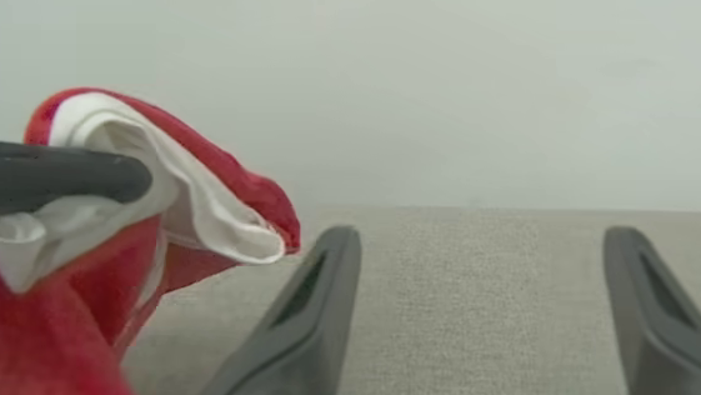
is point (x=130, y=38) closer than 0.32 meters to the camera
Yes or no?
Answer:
no
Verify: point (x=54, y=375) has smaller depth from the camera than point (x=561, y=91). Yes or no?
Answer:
yes
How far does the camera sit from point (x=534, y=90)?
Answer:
0.585 meters
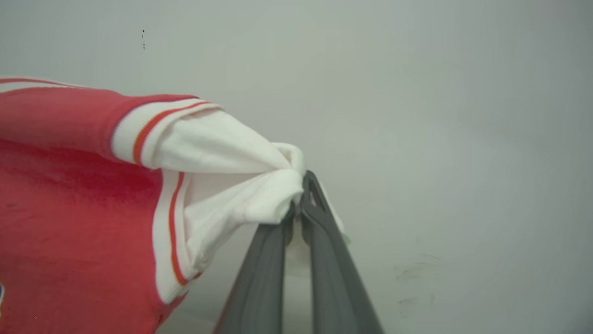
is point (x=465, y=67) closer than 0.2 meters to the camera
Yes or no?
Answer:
no
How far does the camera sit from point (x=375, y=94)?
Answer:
0.423 meters
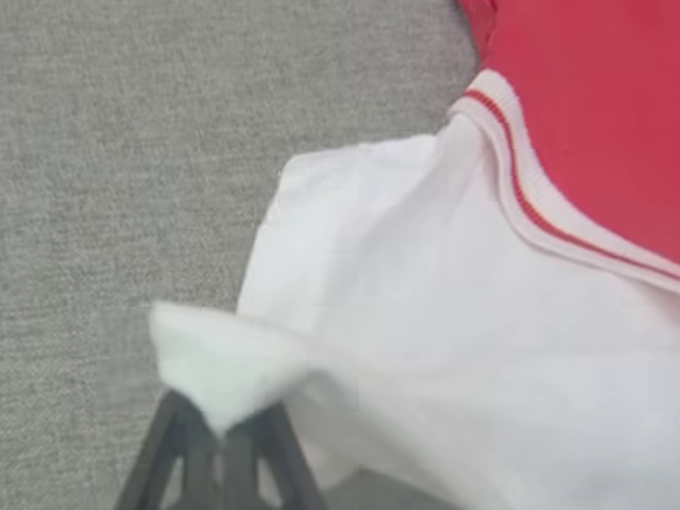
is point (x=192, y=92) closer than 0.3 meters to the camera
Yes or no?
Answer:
yes
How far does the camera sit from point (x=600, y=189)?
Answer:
0.204 meters
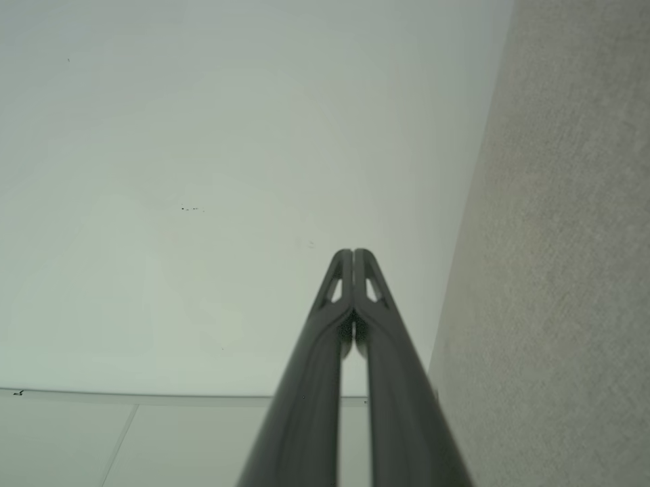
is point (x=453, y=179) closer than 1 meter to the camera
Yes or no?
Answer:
yes
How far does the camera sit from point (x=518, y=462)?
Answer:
0.253 meters
